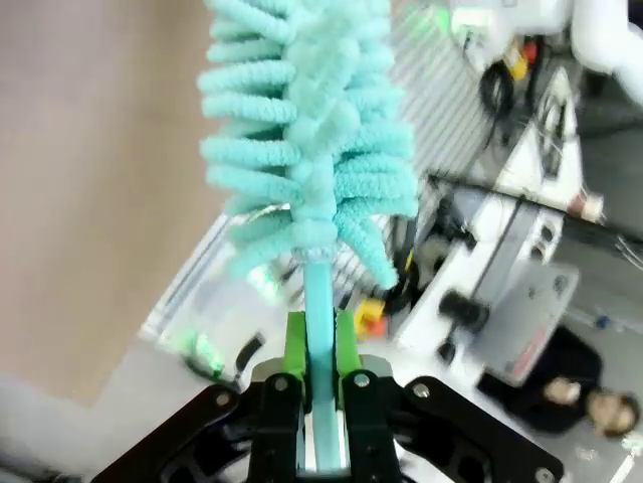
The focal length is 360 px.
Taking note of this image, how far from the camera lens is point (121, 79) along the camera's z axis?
29.8cm

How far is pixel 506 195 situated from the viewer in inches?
20.61

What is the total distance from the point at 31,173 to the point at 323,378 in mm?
347

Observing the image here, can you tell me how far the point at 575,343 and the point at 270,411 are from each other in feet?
6.004

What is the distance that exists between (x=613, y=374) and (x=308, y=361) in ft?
8.052

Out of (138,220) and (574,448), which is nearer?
(138,220)

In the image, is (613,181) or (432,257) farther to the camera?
(613,181)

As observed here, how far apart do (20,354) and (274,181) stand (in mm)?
435

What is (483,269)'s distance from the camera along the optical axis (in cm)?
89.2

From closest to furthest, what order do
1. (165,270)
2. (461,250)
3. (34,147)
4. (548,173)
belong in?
(34,147)
(165,270)
(461,250)
(548,173)

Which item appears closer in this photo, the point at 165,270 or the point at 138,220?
the point at 138,220

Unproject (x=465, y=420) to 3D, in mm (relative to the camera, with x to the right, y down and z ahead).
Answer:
(40, 48, 89)

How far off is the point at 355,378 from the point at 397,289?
2.419 ft

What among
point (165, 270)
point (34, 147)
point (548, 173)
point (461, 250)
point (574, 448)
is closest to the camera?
point (34, 147)

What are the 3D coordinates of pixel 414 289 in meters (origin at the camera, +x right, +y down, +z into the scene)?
(0.213, 0.099, 0.832)

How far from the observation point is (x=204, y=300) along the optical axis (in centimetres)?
57.1

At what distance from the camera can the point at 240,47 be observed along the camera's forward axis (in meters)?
0.092

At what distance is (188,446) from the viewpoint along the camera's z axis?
0.264 feet

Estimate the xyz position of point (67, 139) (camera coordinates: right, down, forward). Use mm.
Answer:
(-253, -106, 288)

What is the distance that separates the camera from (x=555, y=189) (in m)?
1.015

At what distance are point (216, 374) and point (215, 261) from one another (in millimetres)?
199

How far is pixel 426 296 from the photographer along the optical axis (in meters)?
0.794

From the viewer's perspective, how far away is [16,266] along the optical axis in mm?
289
